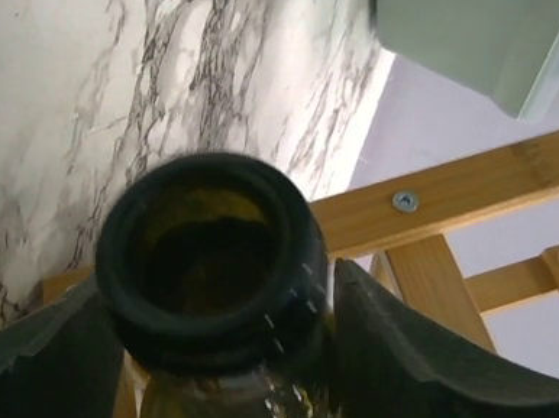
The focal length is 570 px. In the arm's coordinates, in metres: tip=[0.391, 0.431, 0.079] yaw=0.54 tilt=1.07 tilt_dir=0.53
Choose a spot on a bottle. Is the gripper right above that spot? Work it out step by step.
Bottle: at (212, 259)
Where the gripper would land: (65, 194)
Error right in the picture ≈ -0.020 m, after correcting for the viewing angle (in raw pixels, the point is right of the landing spot)
Error up in the picture ≈ 0.039 m, after correcting for the viewing angle (in raw pixels, the point is below the landing spot)
Picture right, in the arm's axes = (cos(yaw), sin(yaw)) = (cos(0.54), sin(0.54)) = (0.858, 0.514)
Picture up, in the arm's axes = (-sin(yaw), cos(yaw)) = (-0.514, 0.858)
Move = error right × picture right + error up × picture up = -0.020 × (0.858, 0.514) + 0.039 × (-0.514, 0.858) = (-0.037, 0.023) m
Goal = tip + move = (0.391, 0.431) + (-0.037, 0.023) = (0.354, 0.454) m
Length of the move = √((-0.037)² + 0.023²) = 0.044 m
Lined up (within 0.02 m)? 0.044 ≥ 0.02, so no
